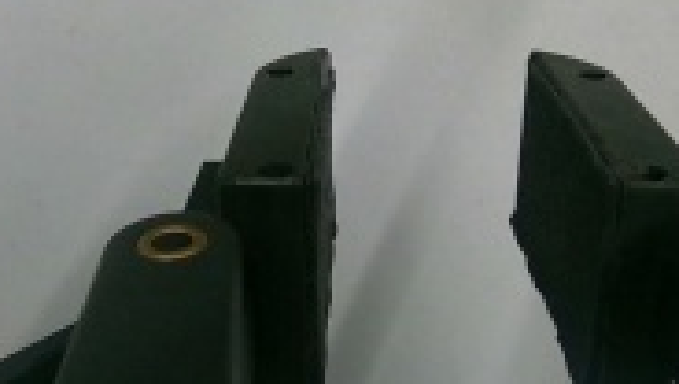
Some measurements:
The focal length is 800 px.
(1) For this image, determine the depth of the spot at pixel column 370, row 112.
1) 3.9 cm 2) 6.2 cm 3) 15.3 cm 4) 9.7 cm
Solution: 3
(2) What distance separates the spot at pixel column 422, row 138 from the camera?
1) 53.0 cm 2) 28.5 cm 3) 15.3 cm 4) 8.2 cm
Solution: 3
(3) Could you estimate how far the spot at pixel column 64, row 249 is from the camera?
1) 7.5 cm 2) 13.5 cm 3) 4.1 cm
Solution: 2
